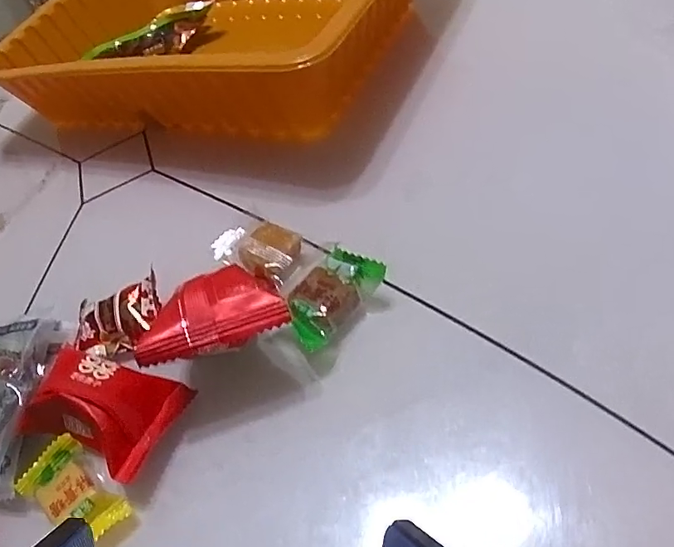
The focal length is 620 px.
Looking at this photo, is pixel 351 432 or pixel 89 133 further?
pixel 89 133

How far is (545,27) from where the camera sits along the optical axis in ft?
1.149

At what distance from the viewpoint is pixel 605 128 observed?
28.2 cm

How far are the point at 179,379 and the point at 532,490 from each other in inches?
5.50

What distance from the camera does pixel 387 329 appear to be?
23.3 centimetres

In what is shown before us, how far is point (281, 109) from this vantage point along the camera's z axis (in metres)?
0.298

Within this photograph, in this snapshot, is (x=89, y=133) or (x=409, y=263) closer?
(x=409, y=263)

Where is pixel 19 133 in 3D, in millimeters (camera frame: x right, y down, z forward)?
(-229, -113, 411)

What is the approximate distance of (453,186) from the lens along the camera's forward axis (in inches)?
10.80

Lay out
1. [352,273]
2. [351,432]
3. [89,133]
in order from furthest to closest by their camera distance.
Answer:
1. [89,133]
2. [352,273]
3. [351,432]

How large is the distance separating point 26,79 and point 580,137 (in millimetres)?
302

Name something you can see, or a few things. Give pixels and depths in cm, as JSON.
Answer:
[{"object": "glossy pale lilac tabletop", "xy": [529, 339], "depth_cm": 21.8}]

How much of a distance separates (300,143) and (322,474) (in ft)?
0.586

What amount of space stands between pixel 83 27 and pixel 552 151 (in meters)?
0.346

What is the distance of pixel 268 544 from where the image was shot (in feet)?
0.614

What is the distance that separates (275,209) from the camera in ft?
0.947

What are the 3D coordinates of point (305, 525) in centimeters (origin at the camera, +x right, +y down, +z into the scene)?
(-0.9, 8.2, 19.0)

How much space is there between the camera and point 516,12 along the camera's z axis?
0.367 meters
